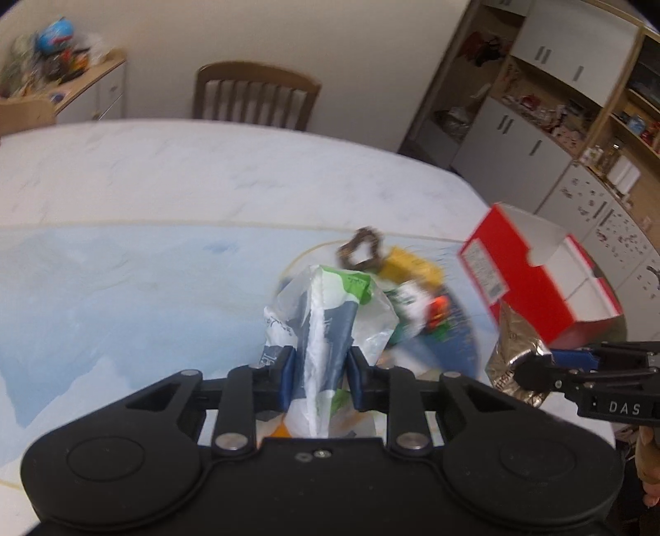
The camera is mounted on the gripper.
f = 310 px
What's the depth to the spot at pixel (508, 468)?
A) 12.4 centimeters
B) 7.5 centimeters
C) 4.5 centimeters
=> C
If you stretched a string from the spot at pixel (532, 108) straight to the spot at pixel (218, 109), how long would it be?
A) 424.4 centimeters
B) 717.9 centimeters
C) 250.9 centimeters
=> C
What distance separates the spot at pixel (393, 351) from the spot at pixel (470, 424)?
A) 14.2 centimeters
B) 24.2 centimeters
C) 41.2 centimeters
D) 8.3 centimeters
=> B
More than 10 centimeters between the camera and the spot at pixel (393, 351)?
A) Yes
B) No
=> A
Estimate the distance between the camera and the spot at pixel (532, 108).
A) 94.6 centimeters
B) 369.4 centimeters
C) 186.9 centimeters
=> C
